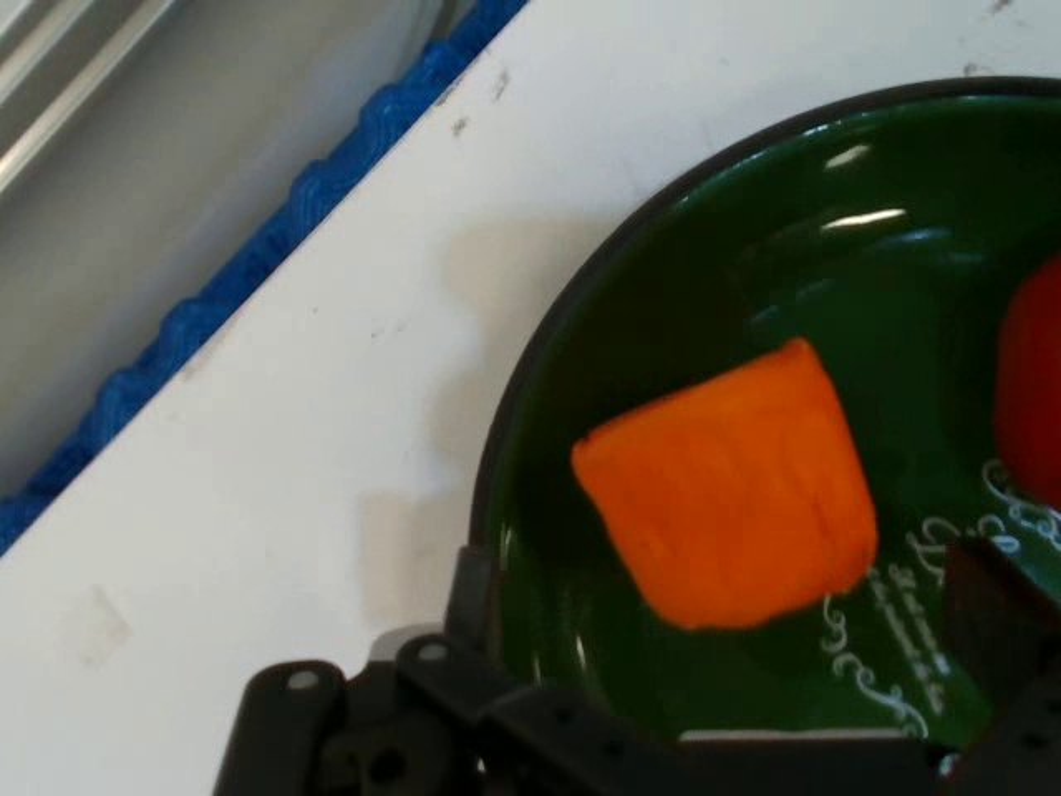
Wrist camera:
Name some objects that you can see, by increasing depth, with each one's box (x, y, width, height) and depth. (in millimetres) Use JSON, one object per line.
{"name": "orange block", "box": [572, 338, 305, 291], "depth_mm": 202}
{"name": "dark green bowl", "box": [472, 78, 589, 667], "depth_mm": 245}
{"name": "blue cloth", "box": [0, 0, 526, 554], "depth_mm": 512}

